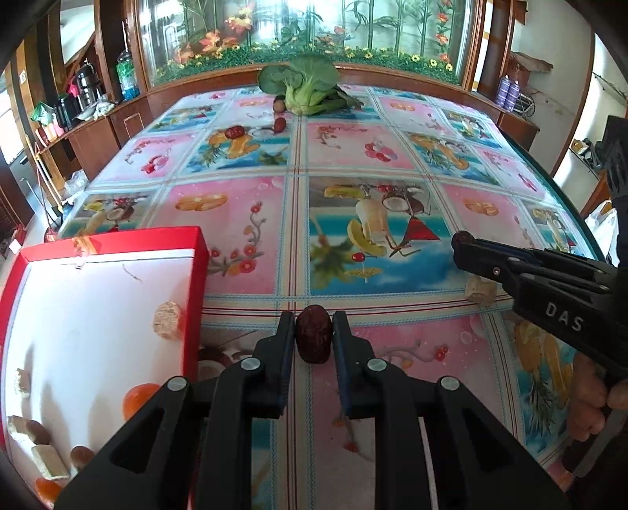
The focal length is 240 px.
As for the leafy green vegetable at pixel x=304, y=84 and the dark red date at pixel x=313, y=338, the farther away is the leafy green vegetable.
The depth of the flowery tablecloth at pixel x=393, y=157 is 25.7 centimeters.
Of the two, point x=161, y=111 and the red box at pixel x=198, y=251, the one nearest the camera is the red box at pixel x=198, y=251.
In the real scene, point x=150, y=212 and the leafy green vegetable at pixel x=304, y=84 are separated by 27.9 centimeters, point to point.
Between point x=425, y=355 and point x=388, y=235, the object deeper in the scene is point x=388, y=235.
